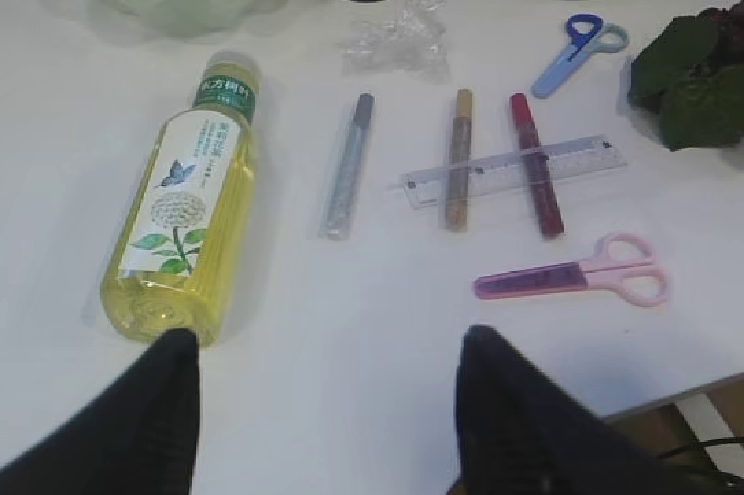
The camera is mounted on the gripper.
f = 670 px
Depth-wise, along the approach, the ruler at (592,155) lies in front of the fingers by 14 in.
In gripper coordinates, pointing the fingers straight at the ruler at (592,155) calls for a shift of 8 in right and 3 in down.
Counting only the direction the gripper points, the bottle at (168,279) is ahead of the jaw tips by 8 in.
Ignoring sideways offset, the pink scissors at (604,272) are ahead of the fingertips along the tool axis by 11 in.
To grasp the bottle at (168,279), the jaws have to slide left.
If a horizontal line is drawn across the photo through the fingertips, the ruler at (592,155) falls above it.
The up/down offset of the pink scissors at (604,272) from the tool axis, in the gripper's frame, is 5 in down.
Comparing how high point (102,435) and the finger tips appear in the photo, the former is lower.
